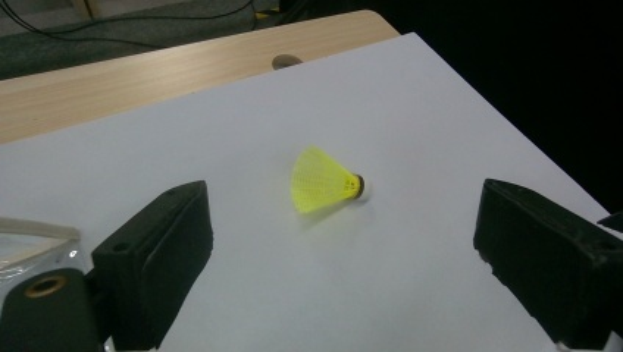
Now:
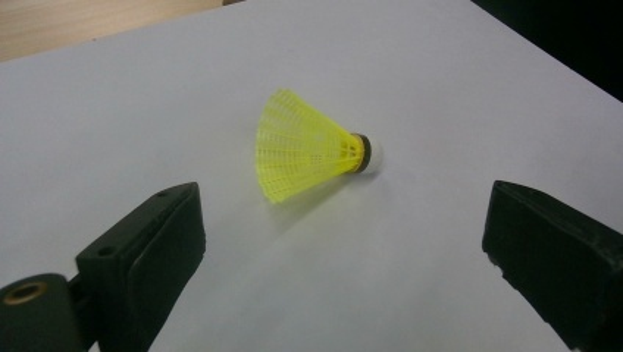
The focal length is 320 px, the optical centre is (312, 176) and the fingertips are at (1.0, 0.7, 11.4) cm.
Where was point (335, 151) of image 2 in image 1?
[341, 184]
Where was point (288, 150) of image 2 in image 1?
[312, 180]
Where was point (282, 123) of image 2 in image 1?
[308, 162]
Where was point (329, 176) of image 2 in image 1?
[337, 199]
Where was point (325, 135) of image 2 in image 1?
[335, 173]
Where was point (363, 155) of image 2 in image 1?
[359, 188]
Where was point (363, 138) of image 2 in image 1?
[360, 178]
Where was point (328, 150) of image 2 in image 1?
[337, 182]
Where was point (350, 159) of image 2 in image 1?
[350, 190]
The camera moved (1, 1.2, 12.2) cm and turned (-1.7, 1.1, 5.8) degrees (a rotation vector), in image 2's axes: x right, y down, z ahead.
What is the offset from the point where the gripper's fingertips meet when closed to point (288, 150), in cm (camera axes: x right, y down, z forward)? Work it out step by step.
Match in image 1: (312, 180)
Lens distortion: small
Corrected for the turn = (312, 180) rotated by (1.7, -1.1, -5.8) degrees = (306, 171)
Parallax in y = 171 − 150 = 21 px
Pixels from centre = 171 − 176 = -5 px
Depth = (focal length × move down − pixels from centre × move ahead) ÷ parallax = (320 × 1.2 − (-5) × 12.2) ÷ 21 = (384 − (-61)) ÷ 21 = 445 ÷ 21 = 21.2 cm
Right of the camera = (x − centre x) × depth ÷ focal length = (288 − 312) × 21.2 ÷ 320 = -1.6 cm
Down from the camera = (y − centre y) × depth ÷ focal length = (150 − 176) × 21.2 ÷ 320 = -1.7 cm
Offset = (right, down, depth) − fingertips = (-1.6, -1.7, 21.2) − (1.0, 0.7, 11.4) = (-2.6, -2.4, 9.8) cm
Would closing now pinch that exact spot? no
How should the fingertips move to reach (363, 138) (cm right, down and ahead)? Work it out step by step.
Match in image 1: (360, 178)
Lens distortion: small
Corrected for the turn = (360, 178) rotated by (1.7, -1.1, -5.8) degrees = (353, 164)
Parallax in y = 164 − 138 = 26 px
Pixels from centre = 164 − 176 = -12 px
Depth = (focal length × move down − pixels from centre × move ahead) ÷ parallax = (320 × 1.2 − (-12) × 12.2) ÷ 26 = (384 − (-146.4)) ÷ 26 = 530.4 ÷ 26 = 20.4 cm
Right of the camera = (x − centre x) × depth ÷ focal length = (363 − 312) × 20.4 ÷ 320 = 3.3 cm
Down from the camera = (y − centre y) × depth ÷ focal length = (138 − 176) × 20.4 ÷ 320 = -2.4 cm
Offset = (right, down, depth) − fingertips = (3.3, -2.4, 20.4) − (1.0, 0.7, 11.4) = (2.3, -3.1, 9.0) cm
Would closing now pinch that exact spot? no
